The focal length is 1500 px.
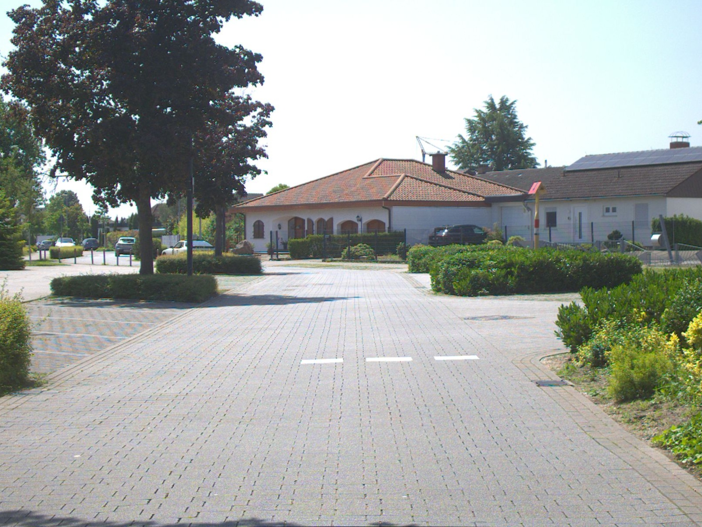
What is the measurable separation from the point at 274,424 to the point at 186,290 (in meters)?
22.1

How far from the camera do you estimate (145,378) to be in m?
15.7

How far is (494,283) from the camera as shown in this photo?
1346 inches

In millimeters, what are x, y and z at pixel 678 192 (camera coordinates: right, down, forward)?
(16683, -3596, 76430)

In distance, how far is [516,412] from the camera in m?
12.5

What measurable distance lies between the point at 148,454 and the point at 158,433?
109 cm

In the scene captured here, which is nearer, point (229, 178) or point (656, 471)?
point (656, 471)

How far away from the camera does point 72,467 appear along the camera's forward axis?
9.94 metres

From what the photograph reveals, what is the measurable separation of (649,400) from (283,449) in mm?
3589

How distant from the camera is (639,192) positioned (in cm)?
7885

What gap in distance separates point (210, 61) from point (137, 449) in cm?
2459

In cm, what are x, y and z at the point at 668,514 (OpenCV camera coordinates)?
(170, 133, 804)

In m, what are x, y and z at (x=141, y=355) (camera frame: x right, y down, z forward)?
(-2.64, 1.14, 18.94)

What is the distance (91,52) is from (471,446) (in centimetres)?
2700

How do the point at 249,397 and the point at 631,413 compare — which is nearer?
the point at 631,413

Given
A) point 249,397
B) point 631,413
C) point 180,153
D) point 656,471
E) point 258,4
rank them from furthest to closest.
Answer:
point 258,4, point 180,153, point 249,397, point 631,413, point 656,471

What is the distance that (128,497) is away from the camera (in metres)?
8.77

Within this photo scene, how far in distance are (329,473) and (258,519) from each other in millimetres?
1433

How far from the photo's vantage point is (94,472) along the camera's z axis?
9711 millimetres

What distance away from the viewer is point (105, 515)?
823cm

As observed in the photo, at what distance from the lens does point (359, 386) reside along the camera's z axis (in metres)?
14.4

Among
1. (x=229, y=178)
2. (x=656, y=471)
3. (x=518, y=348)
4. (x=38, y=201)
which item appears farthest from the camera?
(x=38, y=201)

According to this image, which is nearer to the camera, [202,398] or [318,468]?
[318,468]
